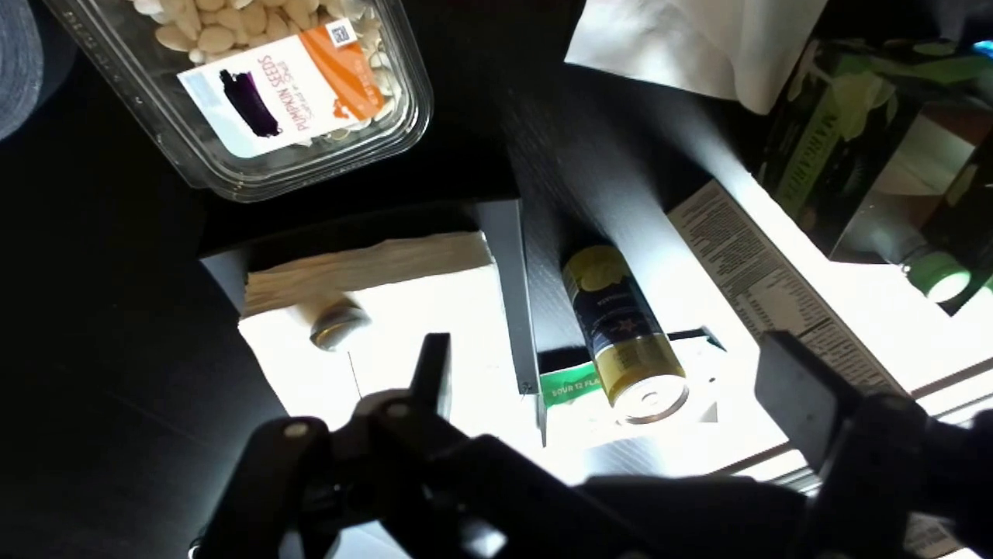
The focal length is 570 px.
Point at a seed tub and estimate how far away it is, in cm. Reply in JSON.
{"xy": [333, 164], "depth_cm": 31.8}
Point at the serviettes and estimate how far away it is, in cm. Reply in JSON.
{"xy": [450, 310], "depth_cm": 37.1}
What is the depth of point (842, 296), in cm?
56.7
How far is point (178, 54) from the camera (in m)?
0.286
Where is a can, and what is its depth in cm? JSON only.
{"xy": [621, 310], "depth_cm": 41.1}
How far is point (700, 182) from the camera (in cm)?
44.9
